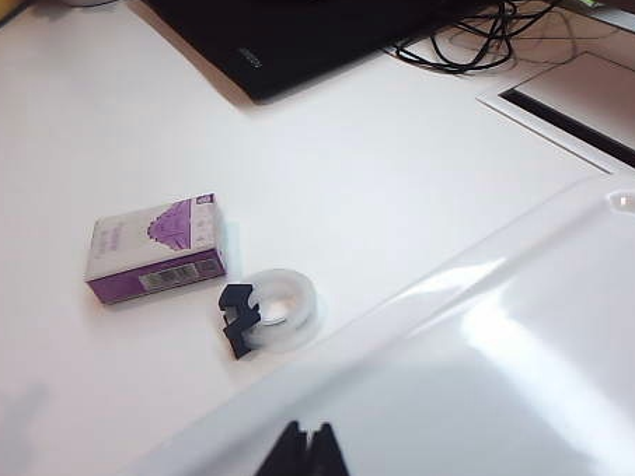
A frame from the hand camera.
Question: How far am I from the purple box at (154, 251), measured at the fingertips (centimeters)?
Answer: 29.2

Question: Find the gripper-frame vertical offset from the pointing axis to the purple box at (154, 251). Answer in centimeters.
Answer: 13.2 down

